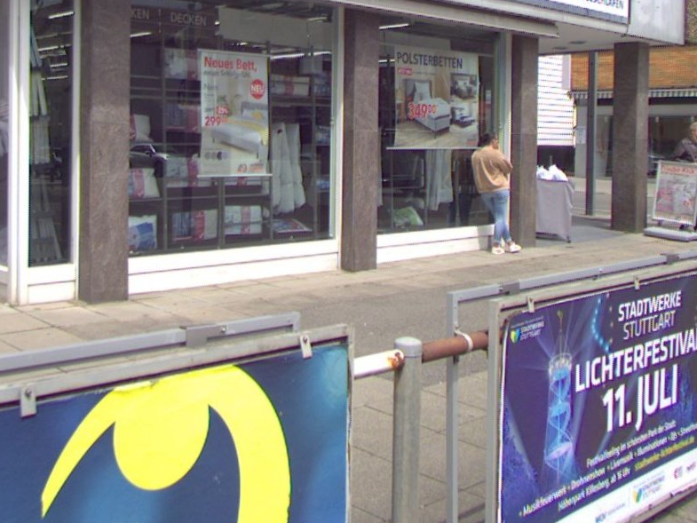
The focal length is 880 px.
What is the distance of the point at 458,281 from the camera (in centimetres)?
903

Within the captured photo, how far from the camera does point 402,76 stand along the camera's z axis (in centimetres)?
1034

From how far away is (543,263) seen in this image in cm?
1053

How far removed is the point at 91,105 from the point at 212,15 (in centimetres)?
249

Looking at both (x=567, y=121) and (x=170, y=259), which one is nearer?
(x=170, y=259)

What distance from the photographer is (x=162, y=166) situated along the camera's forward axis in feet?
28.7

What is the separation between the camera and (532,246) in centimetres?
1180

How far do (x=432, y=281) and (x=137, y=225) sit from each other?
117 inches

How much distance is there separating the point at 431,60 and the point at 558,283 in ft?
10.3

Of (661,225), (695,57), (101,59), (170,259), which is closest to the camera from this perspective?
(101,59)

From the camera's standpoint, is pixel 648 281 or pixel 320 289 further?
pixel 648 281

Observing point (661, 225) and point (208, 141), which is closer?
point (208, 141)

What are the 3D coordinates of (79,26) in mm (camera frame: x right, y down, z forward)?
(-2233, -1869, 6968)

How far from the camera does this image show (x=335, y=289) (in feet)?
27.0

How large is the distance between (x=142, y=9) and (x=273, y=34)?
1851 mm

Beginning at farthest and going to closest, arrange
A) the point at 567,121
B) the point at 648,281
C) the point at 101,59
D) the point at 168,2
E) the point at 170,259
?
the point at 567,121 → the point at 648,281 → the point at 168,2 → the point at 170,259 → the point at 101,59

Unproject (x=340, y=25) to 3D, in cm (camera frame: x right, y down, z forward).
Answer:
(-8, -243, 935)

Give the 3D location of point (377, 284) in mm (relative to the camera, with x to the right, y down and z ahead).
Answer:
(260, 202, 8643)

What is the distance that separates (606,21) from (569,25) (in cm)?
53

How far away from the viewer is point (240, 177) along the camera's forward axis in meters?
9.48

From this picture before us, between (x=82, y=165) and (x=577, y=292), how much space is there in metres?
4.78

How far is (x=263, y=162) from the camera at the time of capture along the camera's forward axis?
9.83 m

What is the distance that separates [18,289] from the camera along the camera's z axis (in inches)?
272
